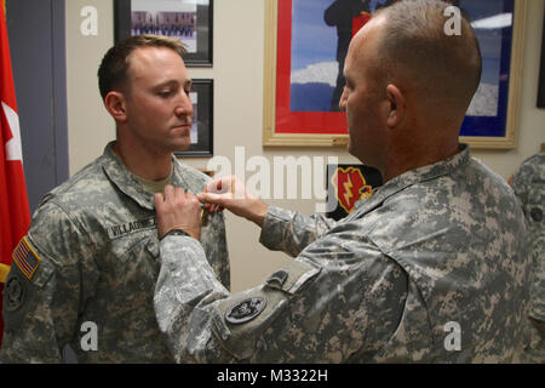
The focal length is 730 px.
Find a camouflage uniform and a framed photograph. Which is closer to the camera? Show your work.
Camouflage uniform: at (368, 280), depth: about 102.2 cm
Framed photograph: at (201, 120), depth: about 194.1 cm
Comparison: 102.2 < 194.1
Closer: camouflage uniform
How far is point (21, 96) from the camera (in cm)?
169.5
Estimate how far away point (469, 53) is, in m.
1.063
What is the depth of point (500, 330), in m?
1.065
